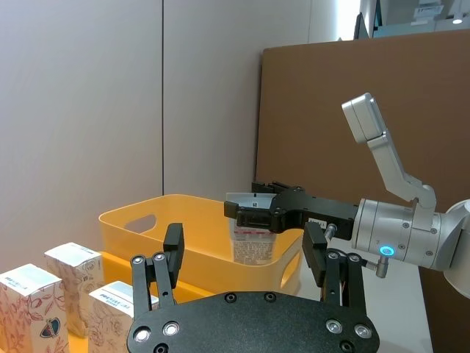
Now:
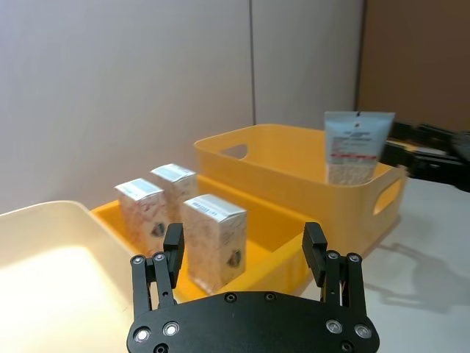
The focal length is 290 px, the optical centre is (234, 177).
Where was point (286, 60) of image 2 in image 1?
[193, 134]
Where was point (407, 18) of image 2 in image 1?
[291, 108]
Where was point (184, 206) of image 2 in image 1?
[90, 298]
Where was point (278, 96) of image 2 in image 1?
[186, 167]
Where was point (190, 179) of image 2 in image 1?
[95, 261]
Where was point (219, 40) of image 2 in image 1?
[130, 114]
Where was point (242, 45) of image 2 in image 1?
[153, 119]
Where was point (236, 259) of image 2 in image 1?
out of view
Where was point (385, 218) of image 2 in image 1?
[289, 288]
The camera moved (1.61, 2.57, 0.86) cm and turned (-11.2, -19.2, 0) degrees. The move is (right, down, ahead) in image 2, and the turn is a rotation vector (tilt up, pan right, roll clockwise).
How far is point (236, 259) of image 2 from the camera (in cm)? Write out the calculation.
In image 1: out of view, so can't triangulate
Depth ≈ 29.8 cm
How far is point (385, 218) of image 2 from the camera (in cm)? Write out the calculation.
In image 1: (289, 288)
Lens distortion: small
Corrected for the turn = (289, 288) rotated by (11.2, 19.2, 0) degrees = (394, 236)
Disparity in y = 236 − 218 = 18 px
Pixels from centre = 236 − 177 = 59 px
Depth = (focal length × move down − pixels from centre × move ahead) / disparity = (290 × 2.57 − 59 × 0.86) / 18 = (745.3 − 50.74) / 18 = 694.56 / 18 = 38.6 cm
